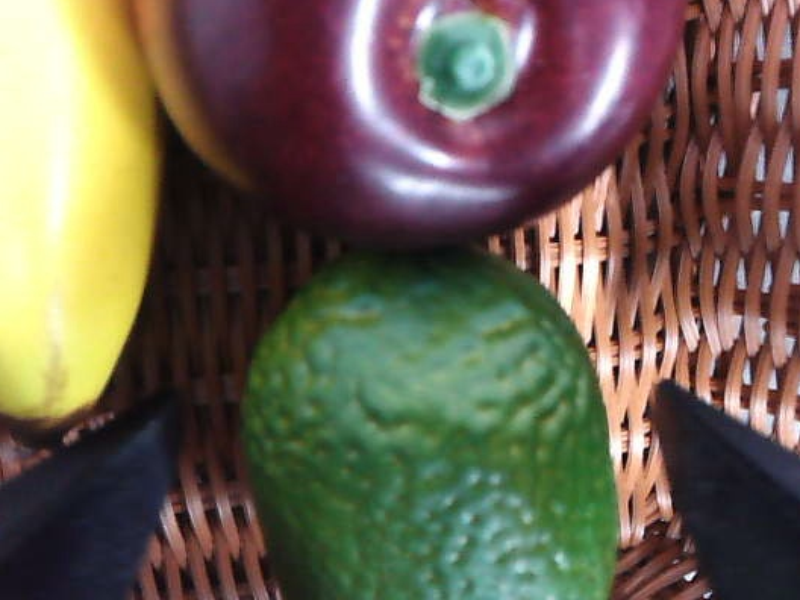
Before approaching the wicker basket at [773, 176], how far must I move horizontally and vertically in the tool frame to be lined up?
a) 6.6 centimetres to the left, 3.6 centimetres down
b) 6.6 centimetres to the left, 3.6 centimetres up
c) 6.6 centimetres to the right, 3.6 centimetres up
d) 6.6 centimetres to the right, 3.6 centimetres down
c) 6.6 centimetres to the right, 3.6 centimetres up

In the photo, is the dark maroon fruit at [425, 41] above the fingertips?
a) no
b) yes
b) yes

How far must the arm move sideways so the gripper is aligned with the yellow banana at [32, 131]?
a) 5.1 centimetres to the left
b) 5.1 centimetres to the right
a) 5.1 centimetres to the left

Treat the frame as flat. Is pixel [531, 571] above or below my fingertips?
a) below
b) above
a) below

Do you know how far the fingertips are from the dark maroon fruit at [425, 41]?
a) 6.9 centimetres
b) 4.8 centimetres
a) 6.9 centimetres

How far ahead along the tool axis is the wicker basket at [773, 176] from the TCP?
2.2 centimetres

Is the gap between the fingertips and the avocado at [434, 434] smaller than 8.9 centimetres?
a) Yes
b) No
a) Yes

